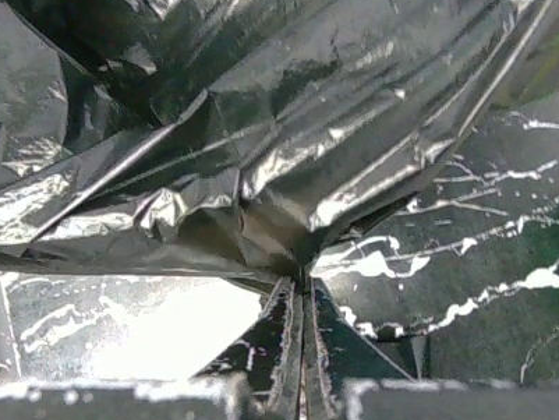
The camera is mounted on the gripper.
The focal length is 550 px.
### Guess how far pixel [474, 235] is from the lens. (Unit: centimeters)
I'd estimate 34.7 centimeters.

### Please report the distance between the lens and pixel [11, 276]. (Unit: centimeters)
Pixel [11, 276] sits about 39.2 centimeters away.

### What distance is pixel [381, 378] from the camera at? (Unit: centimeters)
Roughly 8.0 centimeters from the viewpoint.

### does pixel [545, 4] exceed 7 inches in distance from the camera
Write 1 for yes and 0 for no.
0

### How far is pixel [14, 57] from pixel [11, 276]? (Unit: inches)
It comes to 12.1 inches.

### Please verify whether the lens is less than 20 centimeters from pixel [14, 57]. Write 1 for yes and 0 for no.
1

